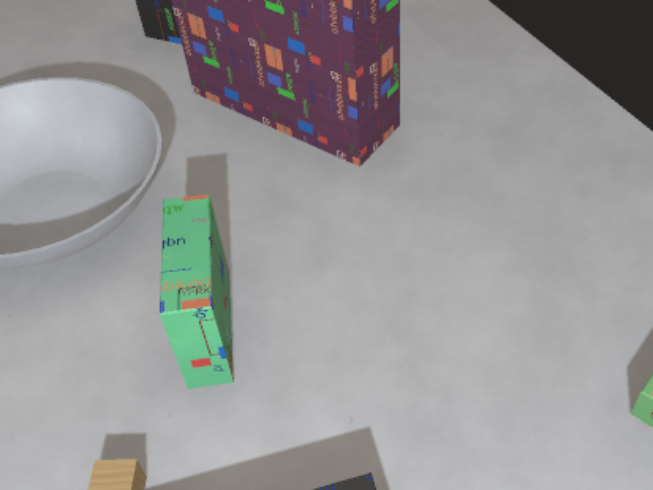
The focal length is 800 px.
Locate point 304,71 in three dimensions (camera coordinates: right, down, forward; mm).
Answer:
(-15, -126, 588)

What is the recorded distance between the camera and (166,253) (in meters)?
0.472

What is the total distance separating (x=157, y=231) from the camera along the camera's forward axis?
59.2 cm

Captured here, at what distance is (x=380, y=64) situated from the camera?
1.904ft

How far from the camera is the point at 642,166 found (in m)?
0.604

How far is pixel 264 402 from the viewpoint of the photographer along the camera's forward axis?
492 millimetres

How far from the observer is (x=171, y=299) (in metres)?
0.449

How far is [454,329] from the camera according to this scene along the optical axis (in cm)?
51.6

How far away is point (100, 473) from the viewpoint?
0.445 meters

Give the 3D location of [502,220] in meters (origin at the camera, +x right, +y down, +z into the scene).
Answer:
(0.129, -0.018, 0.576)

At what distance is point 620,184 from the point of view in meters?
0.593
